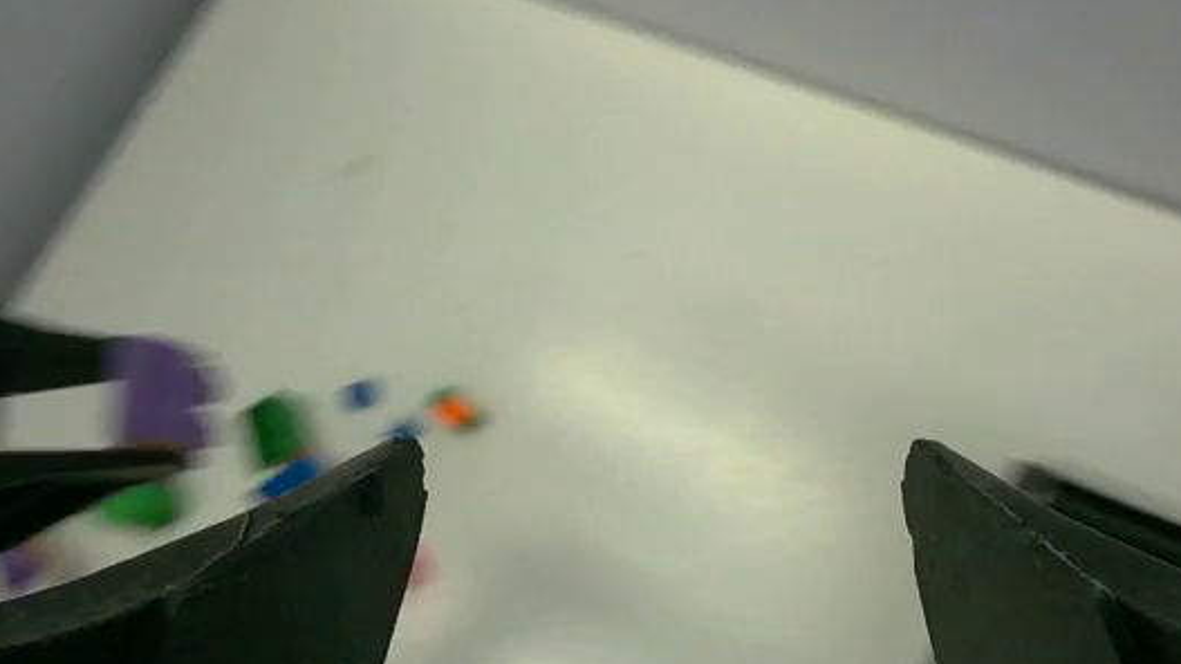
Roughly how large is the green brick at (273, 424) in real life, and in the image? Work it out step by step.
Physical span ≈ 4.7 cm
Opposite edges: (268, 397), (282, 463)
Apparent span = √((282 − 268)² + (463 − 397)²) = 67 px
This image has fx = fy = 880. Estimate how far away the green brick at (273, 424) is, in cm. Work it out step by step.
Distance = focal length × physical span ÷ apparent span = 880 × 4.7 ÷ 67 = 61.7 cm
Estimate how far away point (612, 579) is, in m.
0.495
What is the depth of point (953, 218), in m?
0.502
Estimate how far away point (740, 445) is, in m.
0.499
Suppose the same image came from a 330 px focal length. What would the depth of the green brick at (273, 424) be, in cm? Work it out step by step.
Distance = focal length × physical span ÷ apparent span = 330 × 4.7 ÷ 67 = 23.1 cm
